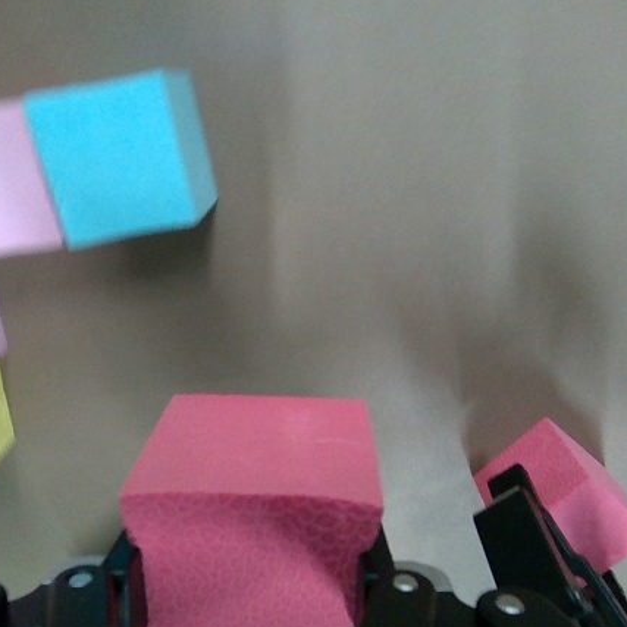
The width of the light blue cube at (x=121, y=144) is 2.9 in.
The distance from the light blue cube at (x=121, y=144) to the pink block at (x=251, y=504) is 6.6 in.
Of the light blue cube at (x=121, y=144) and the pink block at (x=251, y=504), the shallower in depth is the pink block.
